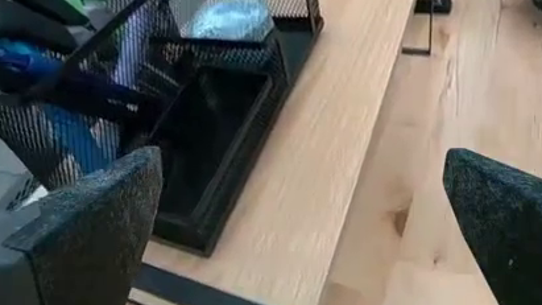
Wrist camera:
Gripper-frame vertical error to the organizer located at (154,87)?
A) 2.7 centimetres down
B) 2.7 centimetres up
A) 2.7 centimetres down
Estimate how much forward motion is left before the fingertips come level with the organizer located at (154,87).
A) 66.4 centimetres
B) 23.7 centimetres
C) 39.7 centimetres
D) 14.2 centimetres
D) 14.2 centimetres
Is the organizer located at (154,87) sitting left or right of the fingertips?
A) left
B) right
A) left
